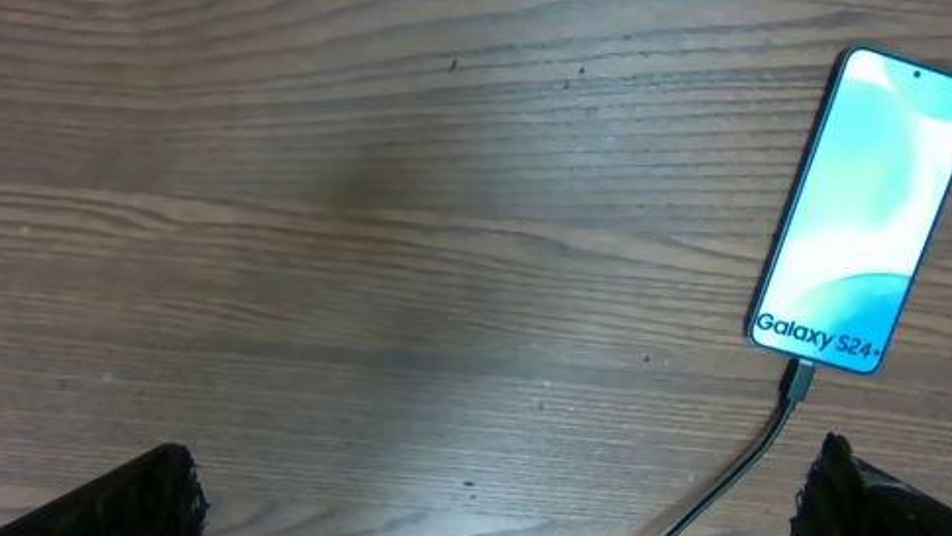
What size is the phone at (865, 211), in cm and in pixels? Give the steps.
Real size: about 15.6 cm
Edge pixels: (812, 360), (918, 64)
Size in the image = sqrt((918 - 812)^2 + (360 - 64)^2) = 314 px
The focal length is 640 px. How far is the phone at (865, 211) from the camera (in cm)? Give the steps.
Distance = focal length * real size / size in the image = 640 * 15.6 / 314 = 31.8 cm
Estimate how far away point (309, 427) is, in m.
0.338
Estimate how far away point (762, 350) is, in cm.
34.1
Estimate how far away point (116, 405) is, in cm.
33.2
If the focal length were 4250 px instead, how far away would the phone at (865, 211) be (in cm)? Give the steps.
Distance = focal length * real size / size in the image = 4250 * 15.6 / 314 = 211.1 cm
